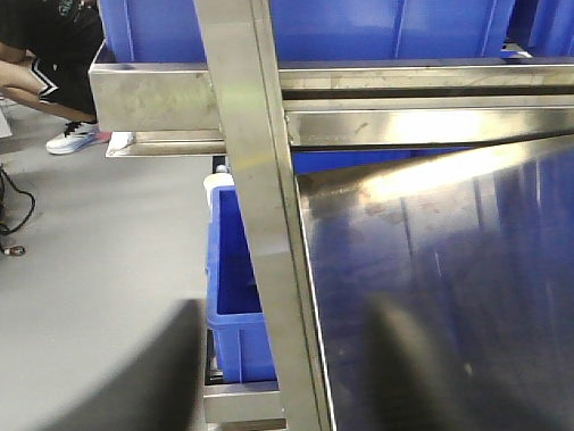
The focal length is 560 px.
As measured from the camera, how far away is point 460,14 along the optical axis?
609 millimetres

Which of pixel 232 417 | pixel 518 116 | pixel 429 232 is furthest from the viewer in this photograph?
pixel 232 417

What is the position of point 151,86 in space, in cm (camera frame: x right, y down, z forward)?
(-13.8, -13.2, 57.3)

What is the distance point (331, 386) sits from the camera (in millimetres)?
377

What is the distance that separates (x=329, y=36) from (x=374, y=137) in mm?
125

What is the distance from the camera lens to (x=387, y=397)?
4.08 inches

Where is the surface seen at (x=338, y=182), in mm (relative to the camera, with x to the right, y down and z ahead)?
(52, -34, 571)

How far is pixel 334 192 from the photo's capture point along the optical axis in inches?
21.92

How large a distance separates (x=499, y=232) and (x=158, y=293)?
1343 mm

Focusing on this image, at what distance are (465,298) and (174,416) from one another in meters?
0.364

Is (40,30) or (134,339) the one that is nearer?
(134,339)

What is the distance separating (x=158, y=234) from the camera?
6.209ft

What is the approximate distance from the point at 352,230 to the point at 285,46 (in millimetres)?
234

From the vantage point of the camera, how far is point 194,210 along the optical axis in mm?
1973

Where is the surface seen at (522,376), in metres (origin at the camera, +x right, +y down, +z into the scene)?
(0.148, 0.102, 0.361)

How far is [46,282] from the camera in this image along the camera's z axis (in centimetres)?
176.8

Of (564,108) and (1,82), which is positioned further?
(1,82)

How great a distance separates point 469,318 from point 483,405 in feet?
1.127

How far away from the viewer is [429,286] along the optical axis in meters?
0.435

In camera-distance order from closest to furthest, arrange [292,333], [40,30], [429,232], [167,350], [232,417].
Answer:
1. [167,350]
2. [429,232]
3. [292,333]
4. [232,417]
5. [40,30]

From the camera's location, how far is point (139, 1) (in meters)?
0.586

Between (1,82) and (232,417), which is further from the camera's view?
(1,82)

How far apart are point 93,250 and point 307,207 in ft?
4.854
